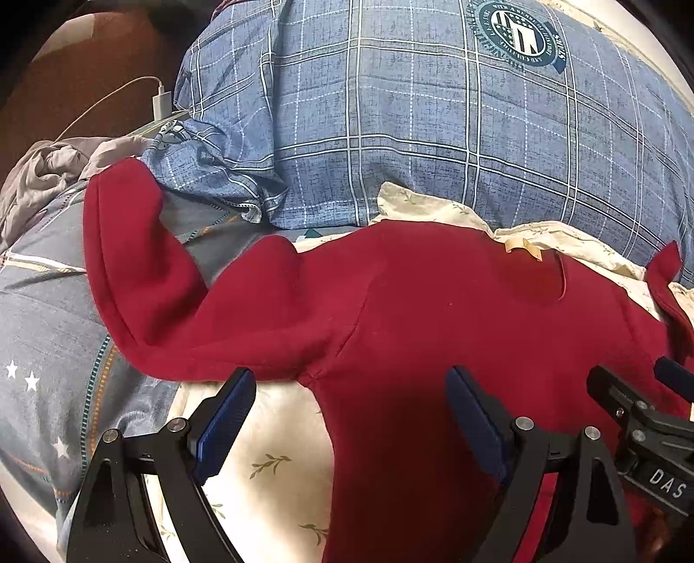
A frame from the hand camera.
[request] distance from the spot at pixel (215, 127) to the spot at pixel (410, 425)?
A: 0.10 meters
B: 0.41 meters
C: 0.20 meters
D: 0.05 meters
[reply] B
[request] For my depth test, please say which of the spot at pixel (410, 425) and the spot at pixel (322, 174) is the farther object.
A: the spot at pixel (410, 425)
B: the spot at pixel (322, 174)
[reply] B
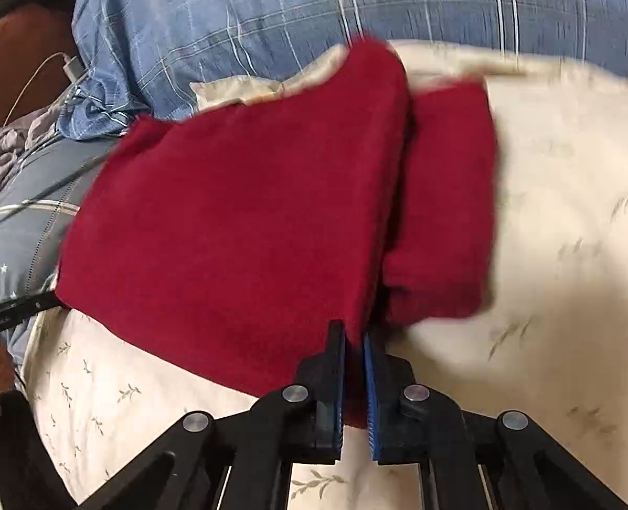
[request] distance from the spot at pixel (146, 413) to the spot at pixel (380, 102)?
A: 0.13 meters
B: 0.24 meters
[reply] B
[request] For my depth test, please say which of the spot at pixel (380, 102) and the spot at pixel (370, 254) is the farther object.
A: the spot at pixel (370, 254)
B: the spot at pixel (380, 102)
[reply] B
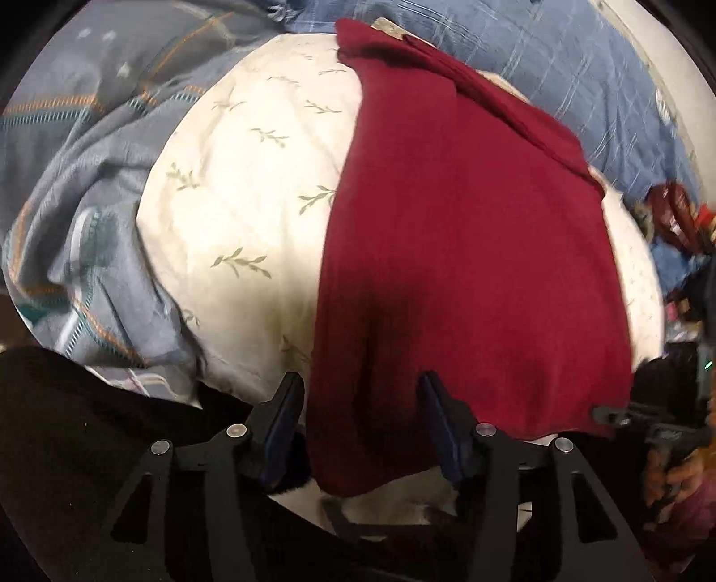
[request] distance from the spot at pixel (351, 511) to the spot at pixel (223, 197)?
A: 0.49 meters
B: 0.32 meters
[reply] A
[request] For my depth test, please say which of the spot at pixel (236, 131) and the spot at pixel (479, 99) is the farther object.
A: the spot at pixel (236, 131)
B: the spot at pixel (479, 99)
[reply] B
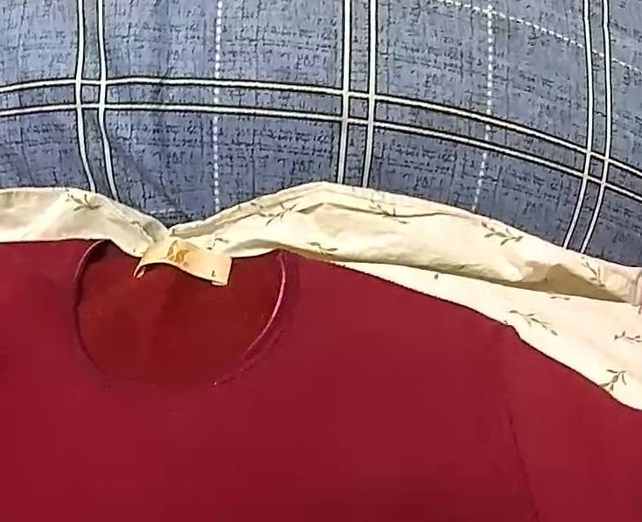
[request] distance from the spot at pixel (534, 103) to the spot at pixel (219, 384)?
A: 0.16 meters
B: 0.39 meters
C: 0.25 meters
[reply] C
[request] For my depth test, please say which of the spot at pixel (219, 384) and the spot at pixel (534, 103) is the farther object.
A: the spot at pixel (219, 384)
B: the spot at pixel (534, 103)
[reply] B
